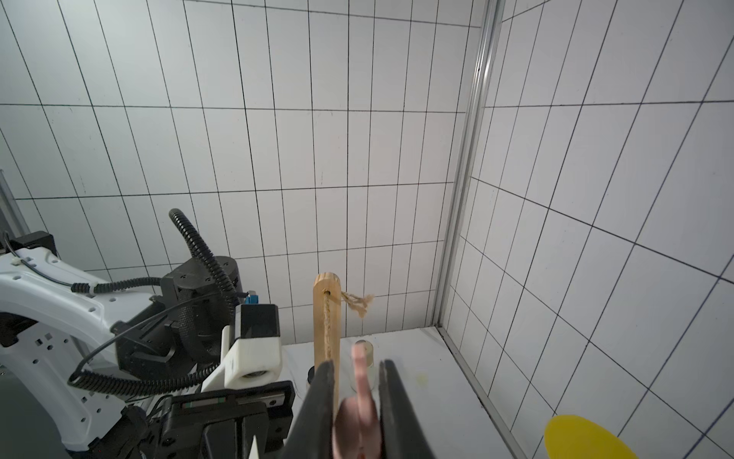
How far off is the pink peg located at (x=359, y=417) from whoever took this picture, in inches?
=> 2.7
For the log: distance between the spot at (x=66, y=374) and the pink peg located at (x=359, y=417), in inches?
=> 20.5
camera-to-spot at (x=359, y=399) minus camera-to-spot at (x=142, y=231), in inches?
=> -20.6
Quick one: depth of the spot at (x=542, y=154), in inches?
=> 18.7
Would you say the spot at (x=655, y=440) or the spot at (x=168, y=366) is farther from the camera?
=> spot at (x=655, y=440)
